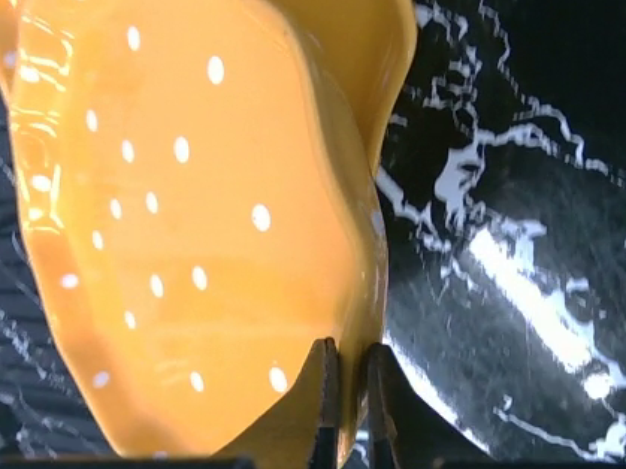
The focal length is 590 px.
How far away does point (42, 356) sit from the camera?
0.394 m

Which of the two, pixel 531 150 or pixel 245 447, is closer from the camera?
pixel 245 447

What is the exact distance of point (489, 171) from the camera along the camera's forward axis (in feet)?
0.658

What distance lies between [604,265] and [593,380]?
4.9 cm

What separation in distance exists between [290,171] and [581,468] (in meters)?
0.126

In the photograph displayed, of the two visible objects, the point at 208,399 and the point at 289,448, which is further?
the point at 208,399

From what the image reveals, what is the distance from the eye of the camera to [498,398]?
0.234 meters

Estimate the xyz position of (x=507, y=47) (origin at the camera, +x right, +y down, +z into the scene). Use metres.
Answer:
(0.061, -0.059, 0.183)

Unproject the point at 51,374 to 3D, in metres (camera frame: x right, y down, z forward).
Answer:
(-0.174, 0.094, 0.399)

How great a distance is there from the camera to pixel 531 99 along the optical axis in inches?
7.29

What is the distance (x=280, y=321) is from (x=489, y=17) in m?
0.114

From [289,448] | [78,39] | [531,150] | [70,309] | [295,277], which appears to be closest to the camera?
[289,448]

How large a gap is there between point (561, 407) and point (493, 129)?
0.374 ft

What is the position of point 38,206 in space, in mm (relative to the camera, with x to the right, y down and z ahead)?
(-108, -10, 241)

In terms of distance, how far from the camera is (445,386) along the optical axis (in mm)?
245

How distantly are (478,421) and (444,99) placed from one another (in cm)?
13.7

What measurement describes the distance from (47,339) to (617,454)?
336mm

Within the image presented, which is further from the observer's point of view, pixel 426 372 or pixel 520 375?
pixel 426 372

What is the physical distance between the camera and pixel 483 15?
18.3 cm

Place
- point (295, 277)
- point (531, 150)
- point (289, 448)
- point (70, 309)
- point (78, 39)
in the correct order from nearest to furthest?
1. point (289, 448)
2. point (295, 277)
3. point (531, 150)
4. point (78, 39)
5. point (70, 309)

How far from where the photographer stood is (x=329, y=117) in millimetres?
133

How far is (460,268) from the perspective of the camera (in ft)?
0.723

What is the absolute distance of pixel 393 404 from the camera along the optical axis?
9.7cm
